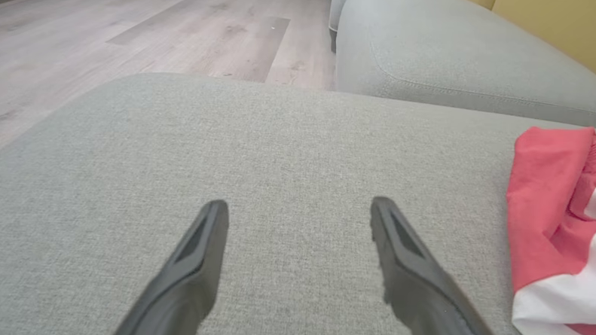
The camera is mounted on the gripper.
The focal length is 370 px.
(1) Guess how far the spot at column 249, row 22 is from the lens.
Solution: I'd say 2174 mm.
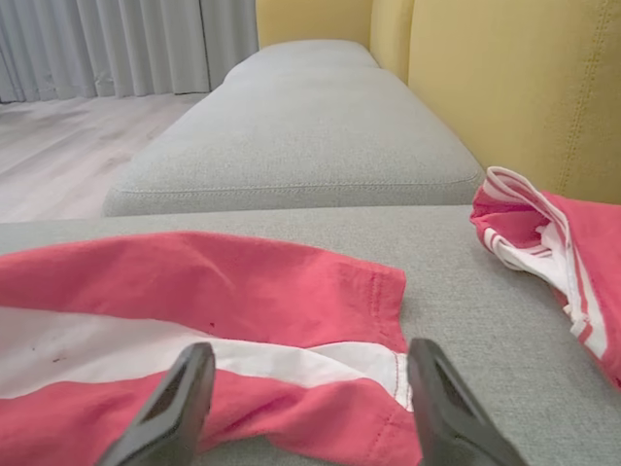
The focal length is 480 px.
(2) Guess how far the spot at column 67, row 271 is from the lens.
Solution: I'd say 188 mm.
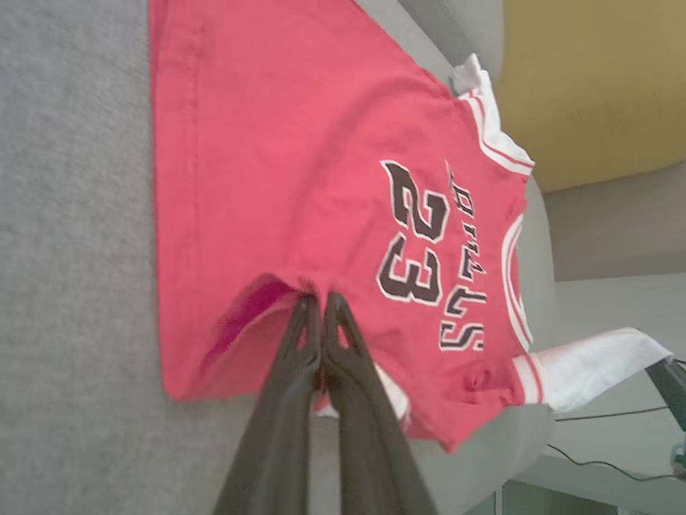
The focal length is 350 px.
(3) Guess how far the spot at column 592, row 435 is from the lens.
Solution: I'd say 890 mm.
